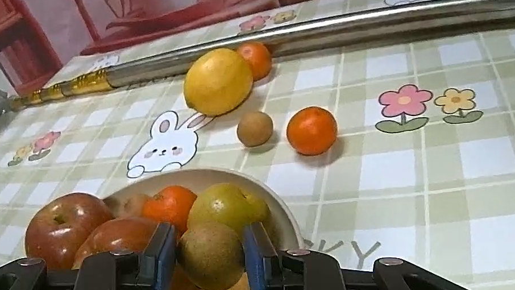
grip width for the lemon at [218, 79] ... 6.4 cm.
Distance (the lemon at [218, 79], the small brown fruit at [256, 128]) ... 6.4 cm.
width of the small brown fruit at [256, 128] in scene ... 2.7 cm.
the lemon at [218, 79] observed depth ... 36.1 cm.
